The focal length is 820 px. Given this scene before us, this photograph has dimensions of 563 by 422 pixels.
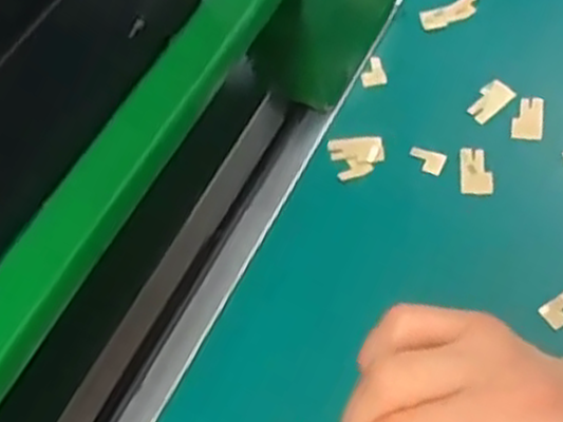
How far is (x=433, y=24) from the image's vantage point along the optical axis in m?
0.463

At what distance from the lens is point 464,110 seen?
16.78 inches

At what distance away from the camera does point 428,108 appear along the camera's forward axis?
433 mm

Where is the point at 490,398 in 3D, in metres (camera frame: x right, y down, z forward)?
(0.060, 0.054, 0.225)

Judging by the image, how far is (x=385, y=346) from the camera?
24.5 cm

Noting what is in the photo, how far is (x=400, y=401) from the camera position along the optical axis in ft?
0.750

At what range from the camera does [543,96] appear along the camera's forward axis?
42.5cm

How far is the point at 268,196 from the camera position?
16.27 inches

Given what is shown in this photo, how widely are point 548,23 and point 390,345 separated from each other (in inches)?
10.94

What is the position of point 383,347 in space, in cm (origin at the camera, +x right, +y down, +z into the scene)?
(3.1, 4.2, 24.5)

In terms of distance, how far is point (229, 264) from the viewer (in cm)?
40.7

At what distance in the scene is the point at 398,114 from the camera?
434mm

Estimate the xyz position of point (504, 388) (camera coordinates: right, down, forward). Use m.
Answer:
(0.064, 0.051, 0.227)
